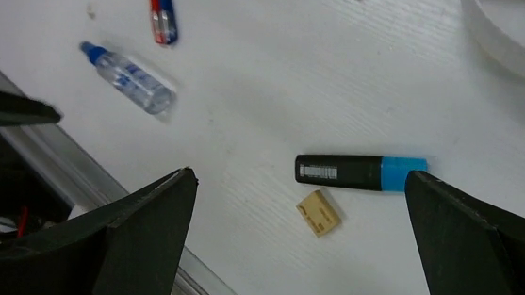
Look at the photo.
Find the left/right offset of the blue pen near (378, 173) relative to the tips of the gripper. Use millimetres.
59 to the right
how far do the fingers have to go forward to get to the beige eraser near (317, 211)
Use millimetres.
63
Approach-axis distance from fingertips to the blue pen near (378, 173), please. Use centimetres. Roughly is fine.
7
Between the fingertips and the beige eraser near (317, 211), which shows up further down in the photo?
The beige eraser near (317, 211).
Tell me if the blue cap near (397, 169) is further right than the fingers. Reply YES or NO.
YES.
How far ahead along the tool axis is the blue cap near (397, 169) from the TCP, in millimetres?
73
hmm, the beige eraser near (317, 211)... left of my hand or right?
right
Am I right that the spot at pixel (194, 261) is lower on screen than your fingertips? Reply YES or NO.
YES.
